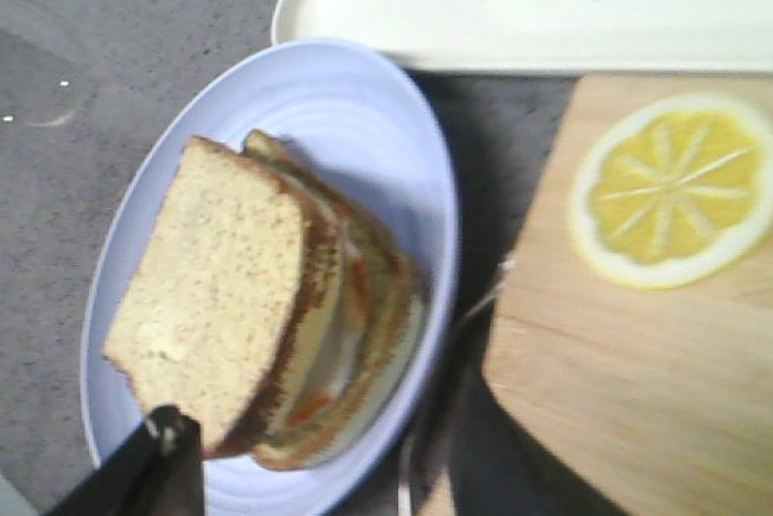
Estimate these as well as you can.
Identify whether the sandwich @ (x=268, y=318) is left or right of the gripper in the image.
Left

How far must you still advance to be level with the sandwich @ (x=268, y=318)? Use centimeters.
12.7cm

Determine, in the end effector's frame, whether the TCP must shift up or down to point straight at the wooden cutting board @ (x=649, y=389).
Down

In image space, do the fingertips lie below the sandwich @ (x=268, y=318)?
Yes

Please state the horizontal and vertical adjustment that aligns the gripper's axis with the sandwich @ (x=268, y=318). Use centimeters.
Left: 1.7cm / down: 3.7cm

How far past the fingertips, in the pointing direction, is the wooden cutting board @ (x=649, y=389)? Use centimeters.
7.9cm

